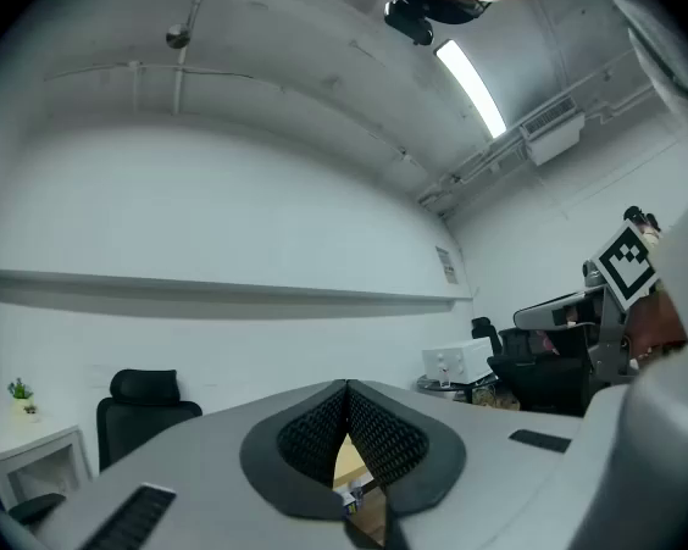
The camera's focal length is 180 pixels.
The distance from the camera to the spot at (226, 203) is 3.4 ft.
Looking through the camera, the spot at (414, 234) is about 7.4 ft away.
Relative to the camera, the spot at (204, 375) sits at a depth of 2.4 ft.
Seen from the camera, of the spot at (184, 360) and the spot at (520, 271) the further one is the spot at (520, 271).
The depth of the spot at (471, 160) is 7.3 ft.
